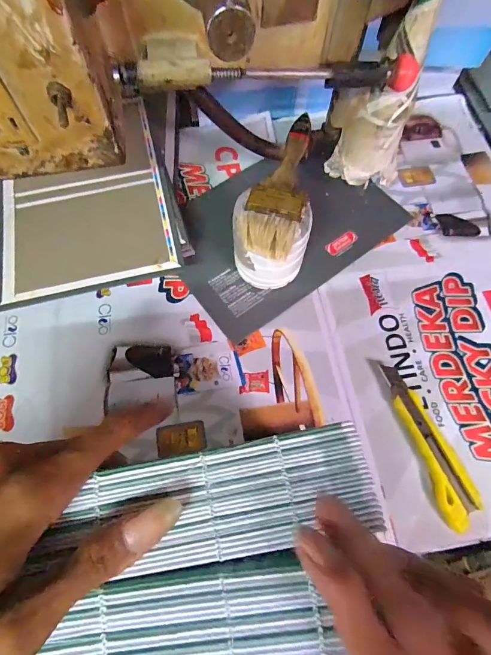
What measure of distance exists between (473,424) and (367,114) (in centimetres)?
36.6

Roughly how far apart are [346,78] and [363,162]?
0.138 metres

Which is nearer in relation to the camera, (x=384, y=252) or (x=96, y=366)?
(x=96, y=366)

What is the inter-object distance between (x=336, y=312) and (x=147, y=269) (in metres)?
0.237

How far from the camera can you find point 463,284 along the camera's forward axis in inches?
18.45

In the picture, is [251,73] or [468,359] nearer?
[251,73]

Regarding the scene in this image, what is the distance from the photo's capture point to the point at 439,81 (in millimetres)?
582

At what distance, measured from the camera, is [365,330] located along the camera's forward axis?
1.450 feet

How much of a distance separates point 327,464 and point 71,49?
0.282 meters

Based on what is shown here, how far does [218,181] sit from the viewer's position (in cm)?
53.3

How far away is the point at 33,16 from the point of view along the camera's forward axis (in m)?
0.202

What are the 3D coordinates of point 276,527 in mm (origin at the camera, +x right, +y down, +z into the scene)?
(14, 93, 167)

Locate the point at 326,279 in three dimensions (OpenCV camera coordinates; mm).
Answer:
(105, -62, 468)

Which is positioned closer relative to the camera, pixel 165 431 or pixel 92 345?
pixel 165 431

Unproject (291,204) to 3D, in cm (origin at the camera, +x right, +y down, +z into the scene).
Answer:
(4.7, -12.7, 37.2)

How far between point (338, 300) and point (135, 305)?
255mm

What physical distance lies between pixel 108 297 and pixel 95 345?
0.064m

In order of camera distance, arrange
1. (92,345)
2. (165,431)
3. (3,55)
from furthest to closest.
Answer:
(92,345), (165,431), (3,55)

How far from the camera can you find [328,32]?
326 millimetres

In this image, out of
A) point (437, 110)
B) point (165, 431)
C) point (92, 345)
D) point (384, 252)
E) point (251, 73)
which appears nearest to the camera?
point (251, 73)

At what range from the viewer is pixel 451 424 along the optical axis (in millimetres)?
399

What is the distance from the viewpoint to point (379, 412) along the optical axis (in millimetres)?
396

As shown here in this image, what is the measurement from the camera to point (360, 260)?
0.479m
